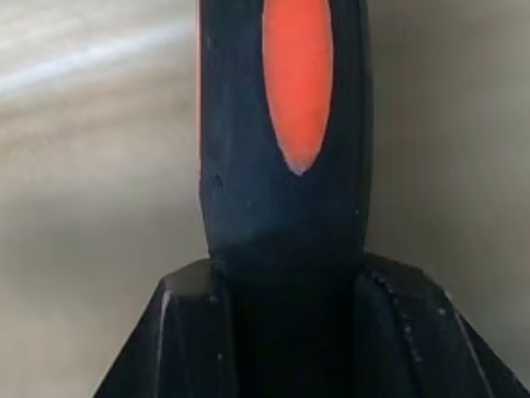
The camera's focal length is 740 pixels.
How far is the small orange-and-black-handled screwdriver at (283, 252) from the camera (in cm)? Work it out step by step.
Real span ~ 1.8 cm
Opposite edges: (211, 254), (361, 251)
Apparent span = sqrt((361 - 211)**2 + (254 - 251)**2) = 150 px
Distance from the camera = focal length * real span / apparent span = 740 * 1.8 / 150 = 8.9 cm
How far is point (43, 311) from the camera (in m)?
0.12
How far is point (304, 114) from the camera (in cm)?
8.8
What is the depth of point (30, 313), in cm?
12.6
